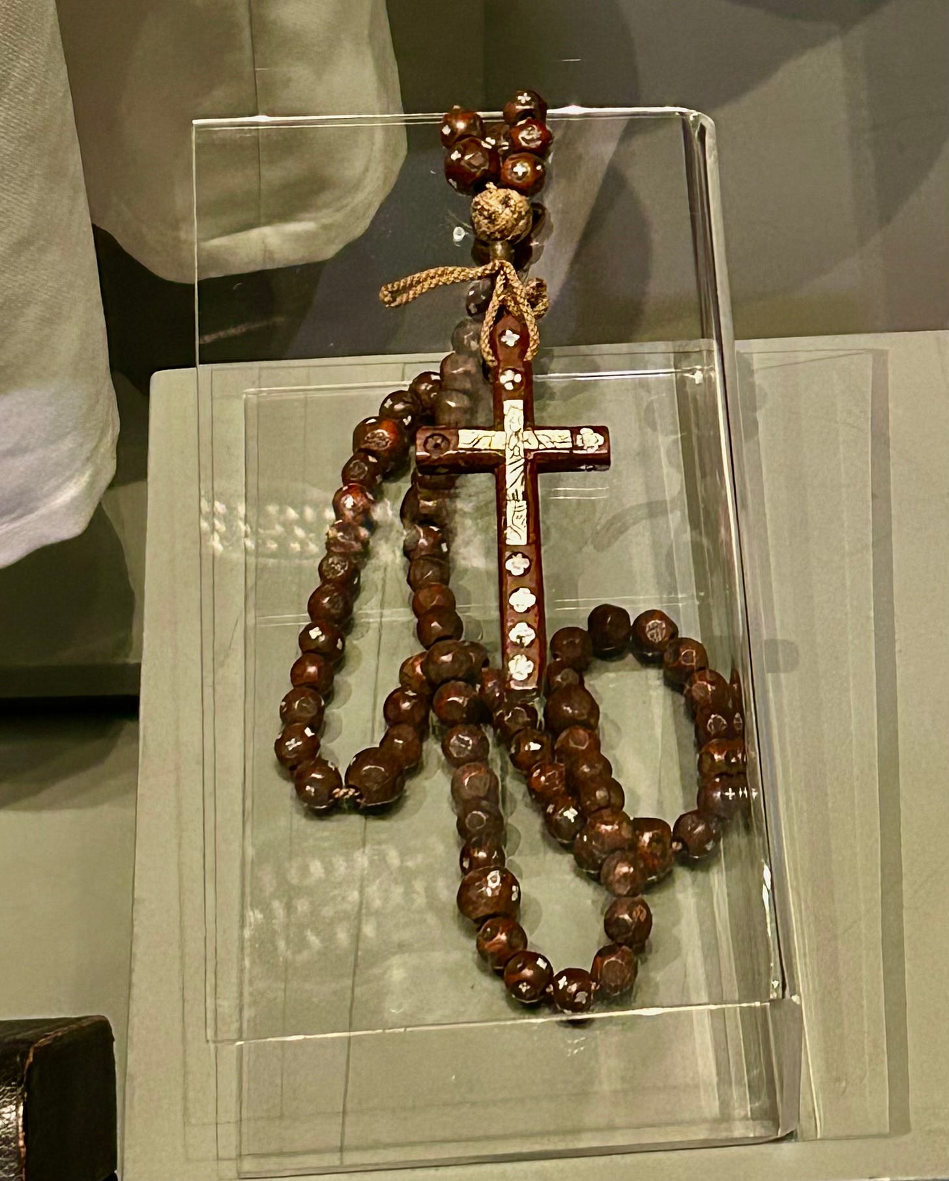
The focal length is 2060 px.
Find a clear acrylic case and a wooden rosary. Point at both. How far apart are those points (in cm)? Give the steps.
Clear acrylic case: at (641, 530), depth ≈ 63.9 cm
Wooden rosary: at (523, 629), depth ≈ 58.9 cm
Difference across the image ≈ 4.8 cm
Depth difference = 63.9 − 58.9 = 5.0 cm
Total distance = √(difference across the image² + depth difference²) = √(4.8² + 5.0²) = 6.9 cm
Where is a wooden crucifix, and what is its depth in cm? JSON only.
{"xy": [515, 494], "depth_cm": 59.9}
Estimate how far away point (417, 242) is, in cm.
65.4
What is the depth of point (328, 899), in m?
0.59
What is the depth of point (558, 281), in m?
0.66
